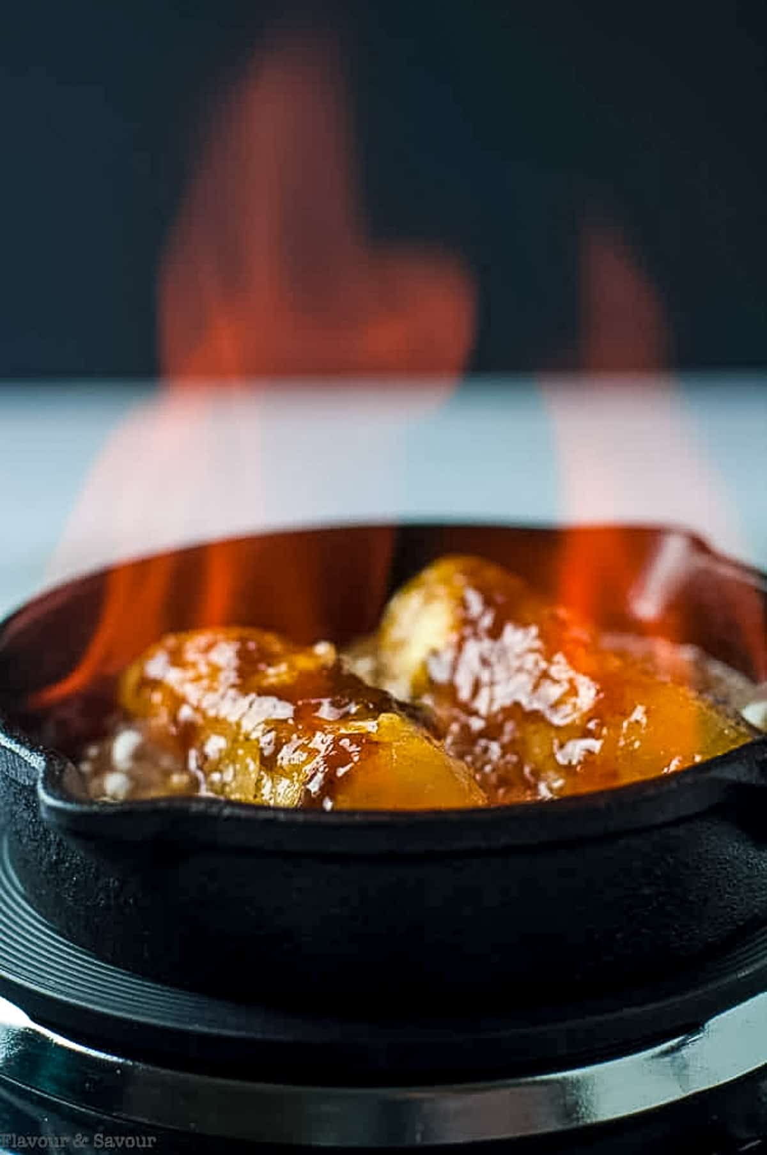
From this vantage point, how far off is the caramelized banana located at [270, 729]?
17.1 inches

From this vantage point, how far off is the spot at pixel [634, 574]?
21.7 inches

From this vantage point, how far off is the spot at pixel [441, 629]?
19.3 inches

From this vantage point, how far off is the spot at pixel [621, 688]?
17.6 inches

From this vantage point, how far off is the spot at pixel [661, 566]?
21.6 inches

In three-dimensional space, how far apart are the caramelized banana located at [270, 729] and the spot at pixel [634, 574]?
5.9 inches

